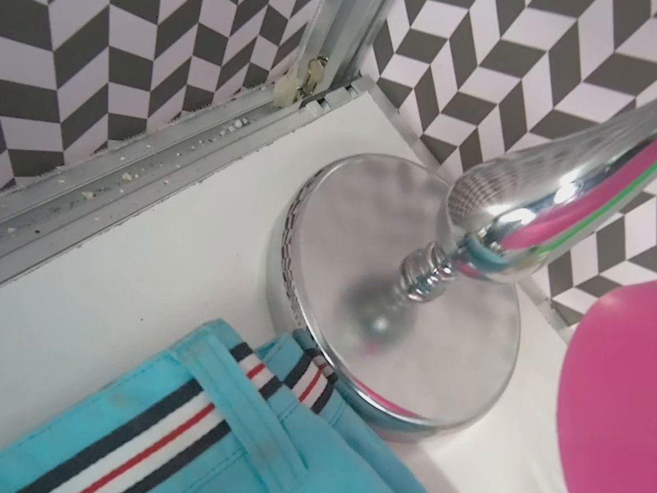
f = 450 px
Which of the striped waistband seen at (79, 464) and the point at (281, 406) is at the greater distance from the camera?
The point at (281, 406)
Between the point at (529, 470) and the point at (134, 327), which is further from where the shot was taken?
The point at (529, 470)
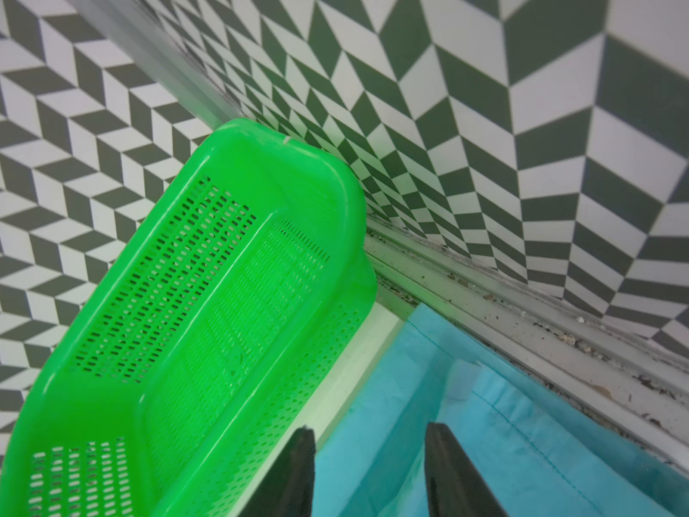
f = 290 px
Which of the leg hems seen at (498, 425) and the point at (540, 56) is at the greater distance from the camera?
The leg hems seen at (498, 425)
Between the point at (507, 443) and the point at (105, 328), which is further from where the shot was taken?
The point at (105, 328)
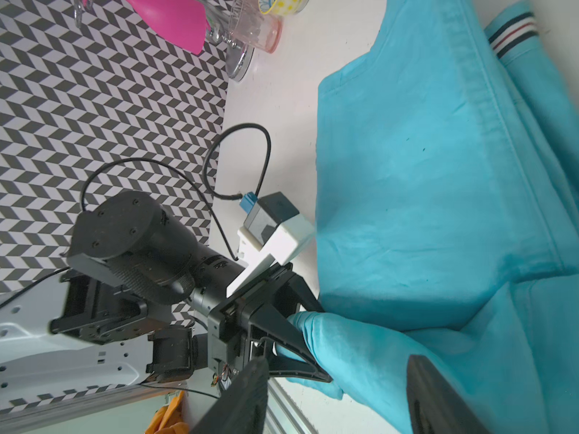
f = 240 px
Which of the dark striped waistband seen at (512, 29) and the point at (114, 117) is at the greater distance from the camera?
The point at (114, 117)
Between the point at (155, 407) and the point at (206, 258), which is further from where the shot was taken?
The point at (155, 407)
